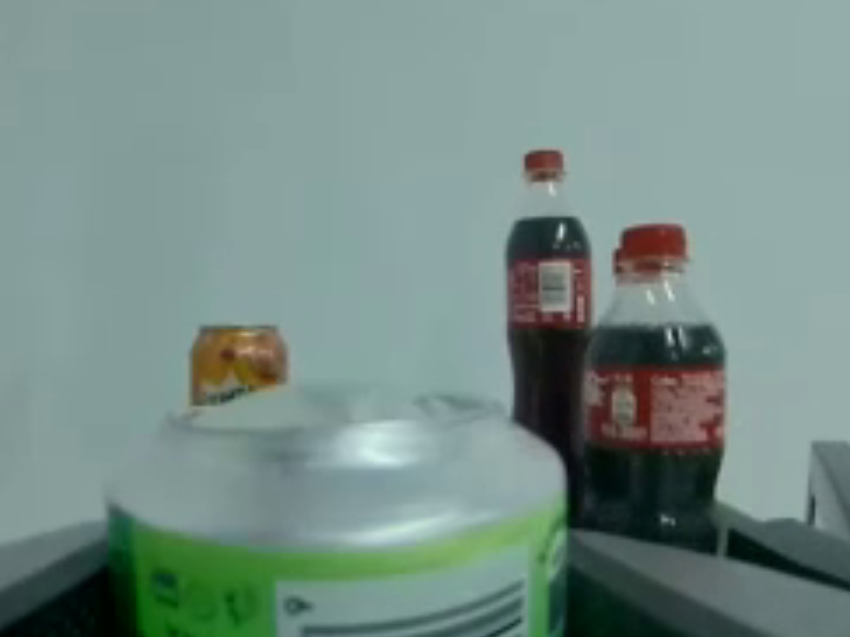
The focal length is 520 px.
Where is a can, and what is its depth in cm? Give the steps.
Location: (232, 358)
Endpoints: (190, 365), (288, 365)
Span in pixels = 288 - 190 = 98 px
Physical span ≈ 6.1 cm
Distance = focal length · physical span / span in pixels = 520 · 6.1 / 98 = 32.4 cm
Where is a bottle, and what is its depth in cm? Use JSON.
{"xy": [652, 460], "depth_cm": 18.5}
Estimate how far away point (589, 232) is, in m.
0.694
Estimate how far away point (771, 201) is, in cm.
64.2
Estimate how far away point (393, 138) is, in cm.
75.3
